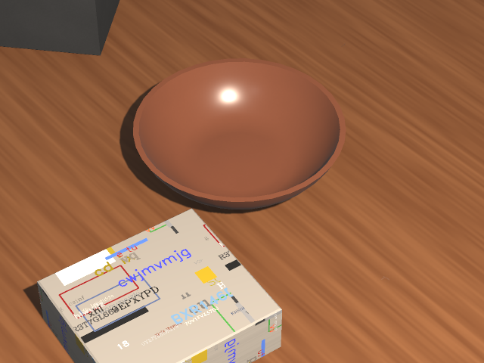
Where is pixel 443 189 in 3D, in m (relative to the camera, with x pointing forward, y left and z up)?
(0.660, -0.105, -0.004)

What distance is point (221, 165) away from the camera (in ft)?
2.189

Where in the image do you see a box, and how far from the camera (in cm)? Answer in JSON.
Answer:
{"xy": [162, 301], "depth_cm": 56.9}

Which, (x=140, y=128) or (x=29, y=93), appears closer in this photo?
(x=140, y=128)

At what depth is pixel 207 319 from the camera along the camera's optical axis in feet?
1.843

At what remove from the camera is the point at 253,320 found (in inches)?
22.11

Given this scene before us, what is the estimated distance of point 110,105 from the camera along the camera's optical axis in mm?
707

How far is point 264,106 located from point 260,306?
6.20 inches

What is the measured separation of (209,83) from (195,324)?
0.572 ft

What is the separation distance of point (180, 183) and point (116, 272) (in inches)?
3.30

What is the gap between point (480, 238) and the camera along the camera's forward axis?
63.6 cm

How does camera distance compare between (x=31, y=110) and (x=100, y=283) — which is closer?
(x=100, y=283)

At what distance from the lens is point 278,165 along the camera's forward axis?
0.667 m

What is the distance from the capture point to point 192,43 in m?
0.746

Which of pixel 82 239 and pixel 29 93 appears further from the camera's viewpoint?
pixel 29 93

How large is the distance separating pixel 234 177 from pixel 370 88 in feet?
0.354

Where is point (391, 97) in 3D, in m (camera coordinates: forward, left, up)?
(0.712, -0.084, 0.047)

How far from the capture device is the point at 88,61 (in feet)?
2.408
